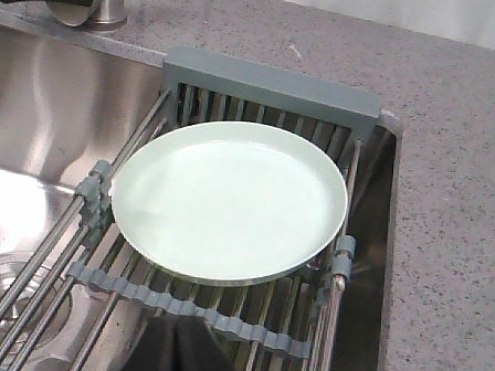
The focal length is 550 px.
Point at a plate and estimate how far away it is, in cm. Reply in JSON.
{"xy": [225, 203], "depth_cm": 43.0}
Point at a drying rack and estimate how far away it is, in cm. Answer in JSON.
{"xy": [216, 91], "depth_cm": 47.8}
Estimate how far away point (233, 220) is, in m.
0.416
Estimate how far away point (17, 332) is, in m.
0.306
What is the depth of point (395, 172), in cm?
40.1
